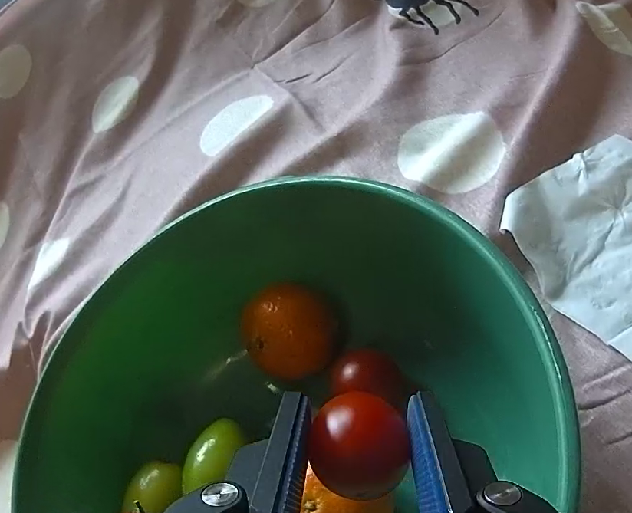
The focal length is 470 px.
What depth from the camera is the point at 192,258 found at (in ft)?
0.656

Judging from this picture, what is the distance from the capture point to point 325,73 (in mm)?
364

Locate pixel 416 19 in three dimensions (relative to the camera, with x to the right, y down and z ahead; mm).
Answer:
(80, -200, 355)

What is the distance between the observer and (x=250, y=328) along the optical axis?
0.655 feet

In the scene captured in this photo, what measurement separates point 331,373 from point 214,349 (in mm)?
64

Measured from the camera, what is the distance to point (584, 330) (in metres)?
0.169

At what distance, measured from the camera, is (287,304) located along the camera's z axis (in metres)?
0.194

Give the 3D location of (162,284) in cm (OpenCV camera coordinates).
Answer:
(-6.8, 1.2, 20.2)

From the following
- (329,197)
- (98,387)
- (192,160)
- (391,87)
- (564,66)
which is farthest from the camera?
(192,160)

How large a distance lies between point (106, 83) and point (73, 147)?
3.10 inches

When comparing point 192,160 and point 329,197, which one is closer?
point 329,197

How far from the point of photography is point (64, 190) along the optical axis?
42.3cm

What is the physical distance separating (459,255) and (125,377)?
15.9cm

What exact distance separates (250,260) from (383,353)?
68mm

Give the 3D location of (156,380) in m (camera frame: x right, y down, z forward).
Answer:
(-0.077, 0.058, 0.212)

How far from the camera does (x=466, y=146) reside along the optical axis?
0.257 metres

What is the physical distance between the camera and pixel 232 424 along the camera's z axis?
18.8cm

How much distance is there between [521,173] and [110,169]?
35.7 cm

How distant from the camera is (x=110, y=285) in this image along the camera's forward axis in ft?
0.637

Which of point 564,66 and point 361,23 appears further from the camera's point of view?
point 361,23

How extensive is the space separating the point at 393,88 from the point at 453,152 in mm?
76

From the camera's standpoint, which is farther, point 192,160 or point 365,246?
point 192,160

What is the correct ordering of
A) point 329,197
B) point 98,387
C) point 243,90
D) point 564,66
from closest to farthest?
point 329,197 → point 98,387 → point 564,66 → point 243,90
